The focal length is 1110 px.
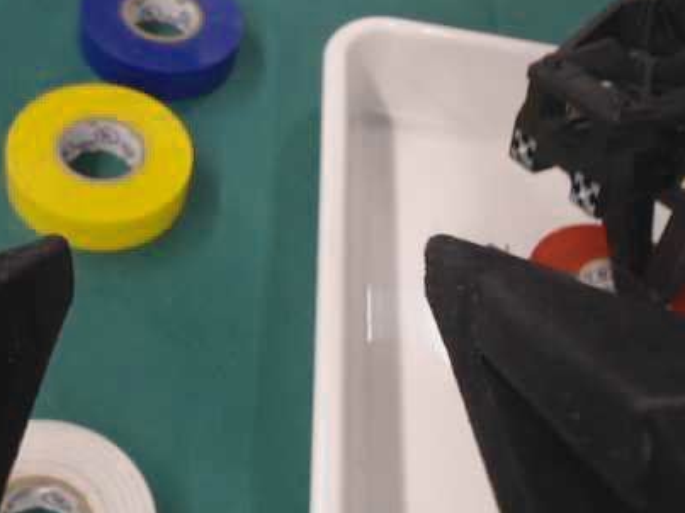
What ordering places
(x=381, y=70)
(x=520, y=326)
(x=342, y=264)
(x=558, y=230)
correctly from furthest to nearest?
(x=381, y=70) → (x=558, y=230) → (x=342, y=264) → (x=520, y=326)

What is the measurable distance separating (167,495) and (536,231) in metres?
0.20

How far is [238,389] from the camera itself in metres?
0.40

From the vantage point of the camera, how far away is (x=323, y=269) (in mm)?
390

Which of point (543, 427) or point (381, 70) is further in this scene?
point (381, 70)

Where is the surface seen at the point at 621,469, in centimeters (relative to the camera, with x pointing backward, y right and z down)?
(-9.4, 2.3, 1.8)

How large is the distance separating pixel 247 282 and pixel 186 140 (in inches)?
2.48

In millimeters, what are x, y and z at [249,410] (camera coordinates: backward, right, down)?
(-396, -33, 55)

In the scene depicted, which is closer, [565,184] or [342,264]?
[342,264]

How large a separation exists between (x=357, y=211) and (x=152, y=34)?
128 mm

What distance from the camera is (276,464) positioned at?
386 mm

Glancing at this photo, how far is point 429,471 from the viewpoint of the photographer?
397 mm

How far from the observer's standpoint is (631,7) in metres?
0.35

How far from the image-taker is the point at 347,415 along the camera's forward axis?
362mm

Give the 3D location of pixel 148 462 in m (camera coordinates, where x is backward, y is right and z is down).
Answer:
(-0.375, -0.066, 0.070)

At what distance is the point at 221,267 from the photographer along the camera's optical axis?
429mm

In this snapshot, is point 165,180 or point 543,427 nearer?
point 543,427

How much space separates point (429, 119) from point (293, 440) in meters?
0.18

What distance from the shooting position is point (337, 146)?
0.42 meters

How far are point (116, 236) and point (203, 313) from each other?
0.144 feet

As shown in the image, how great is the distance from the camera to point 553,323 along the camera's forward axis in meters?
0.11

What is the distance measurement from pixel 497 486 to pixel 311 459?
0.26 meters

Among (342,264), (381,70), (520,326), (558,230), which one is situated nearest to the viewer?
(520,326)
